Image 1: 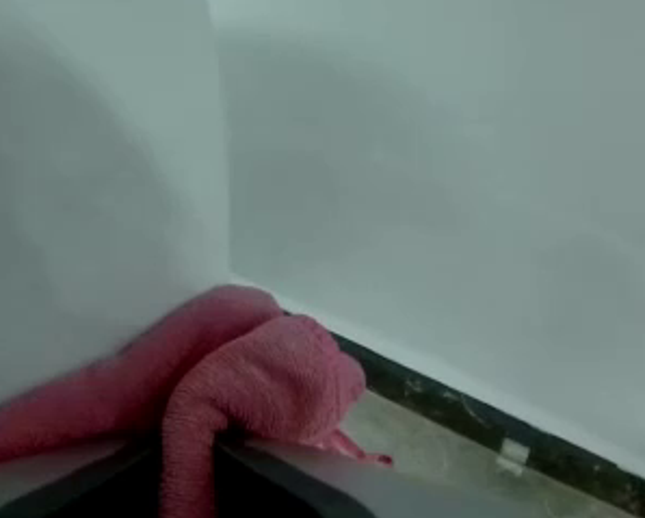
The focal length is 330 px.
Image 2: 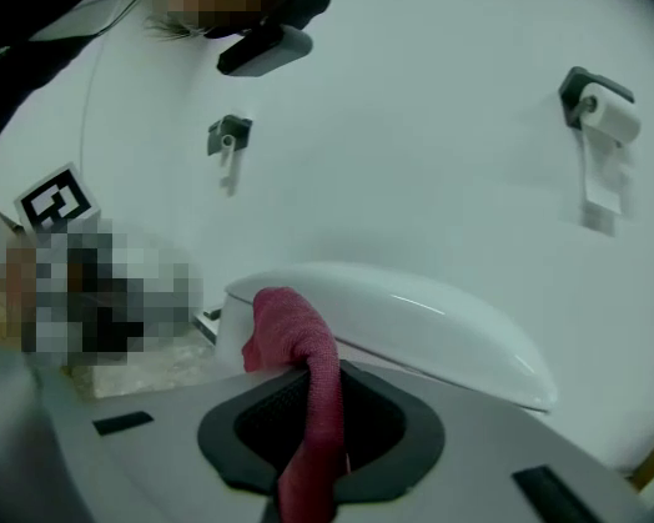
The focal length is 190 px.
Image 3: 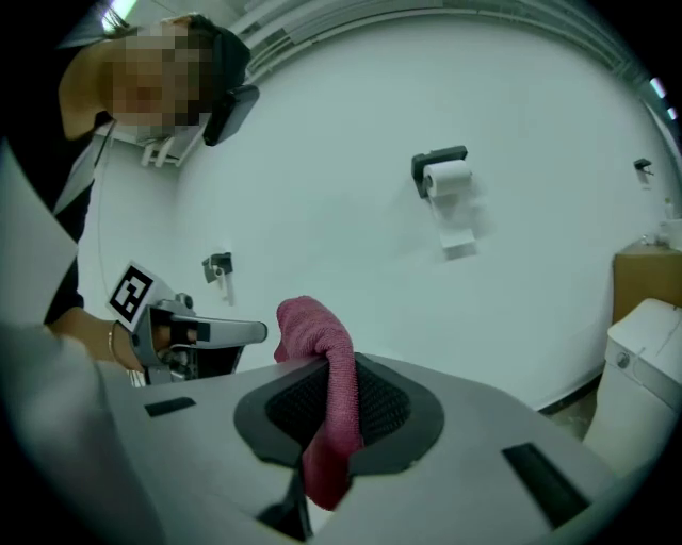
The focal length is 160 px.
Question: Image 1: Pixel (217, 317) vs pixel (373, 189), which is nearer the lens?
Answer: pixel (217, 317)

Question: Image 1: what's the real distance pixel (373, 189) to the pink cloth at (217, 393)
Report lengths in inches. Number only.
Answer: 8.6

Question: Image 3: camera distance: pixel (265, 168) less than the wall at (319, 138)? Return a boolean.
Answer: false

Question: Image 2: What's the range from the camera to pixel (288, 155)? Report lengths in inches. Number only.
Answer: 21.2

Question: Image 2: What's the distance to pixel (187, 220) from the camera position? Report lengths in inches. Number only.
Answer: 39.0

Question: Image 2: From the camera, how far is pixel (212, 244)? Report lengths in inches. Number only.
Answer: 32.5

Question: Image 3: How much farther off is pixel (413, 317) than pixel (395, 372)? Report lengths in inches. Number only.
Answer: 16.1

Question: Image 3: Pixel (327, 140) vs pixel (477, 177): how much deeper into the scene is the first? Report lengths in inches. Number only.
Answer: 7.2

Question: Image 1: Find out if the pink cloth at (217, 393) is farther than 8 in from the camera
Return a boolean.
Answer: false

